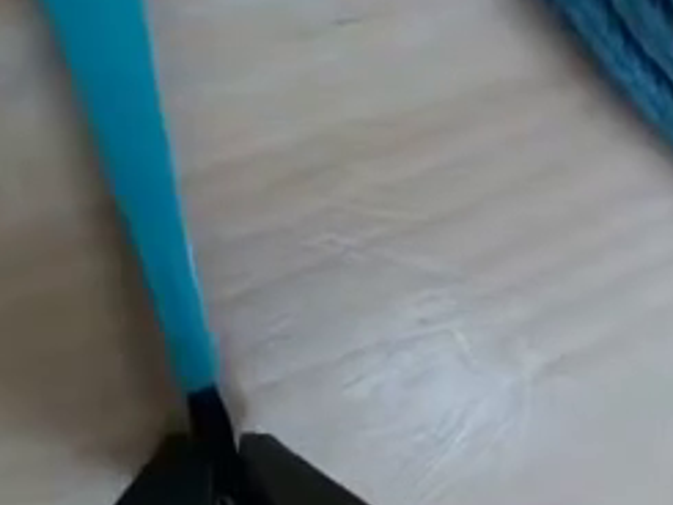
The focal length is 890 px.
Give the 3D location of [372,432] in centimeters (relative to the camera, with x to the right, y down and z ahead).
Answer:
(0.4, 2.2, 11.4)

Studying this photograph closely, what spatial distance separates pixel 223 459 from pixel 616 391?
0.058m

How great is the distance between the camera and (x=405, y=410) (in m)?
0.114

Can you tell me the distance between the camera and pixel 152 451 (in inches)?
3.74

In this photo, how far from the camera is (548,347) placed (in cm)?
12.1

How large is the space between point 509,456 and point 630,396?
0.060 feet

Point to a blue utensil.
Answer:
(97,53)

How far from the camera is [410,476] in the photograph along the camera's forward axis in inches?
4.69

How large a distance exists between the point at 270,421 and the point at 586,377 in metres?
0.044

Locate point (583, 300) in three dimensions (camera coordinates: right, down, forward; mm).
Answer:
(29, 6, 120)

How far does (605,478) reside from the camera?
0.445 feet

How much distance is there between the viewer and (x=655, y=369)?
13.0 centimetres

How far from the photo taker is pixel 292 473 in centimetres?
9.0

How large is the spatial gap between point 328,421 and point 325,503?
0.026m

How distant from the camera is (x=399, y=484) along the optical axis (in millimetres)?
119
